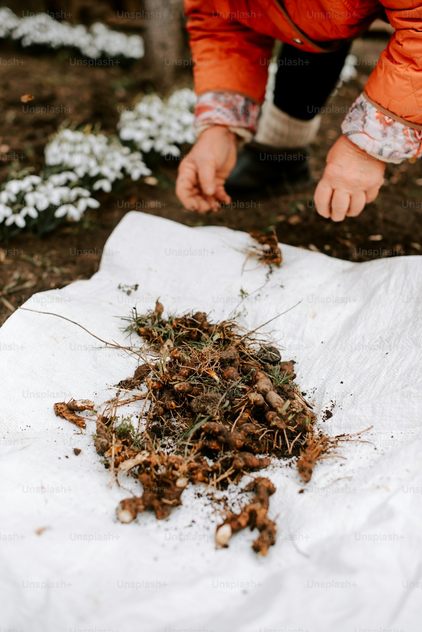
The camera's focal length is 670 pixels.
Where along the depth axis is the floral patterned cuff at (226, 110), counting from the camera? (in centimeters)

90.1 centimeters

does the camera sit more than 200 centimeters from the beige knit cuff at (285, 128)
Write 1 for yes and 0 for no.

0

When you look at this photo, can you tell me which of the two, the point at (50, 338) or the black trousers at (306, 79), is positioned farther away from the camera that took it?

the black trousers at (306, 79)

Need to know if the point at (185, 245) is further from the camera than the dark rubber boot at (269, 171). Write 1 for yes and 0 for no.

0

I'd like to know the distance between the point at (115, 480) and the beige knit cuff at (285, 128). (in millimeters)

679 millimeters

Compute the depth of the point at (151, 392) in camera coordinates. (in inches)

29.7 inches

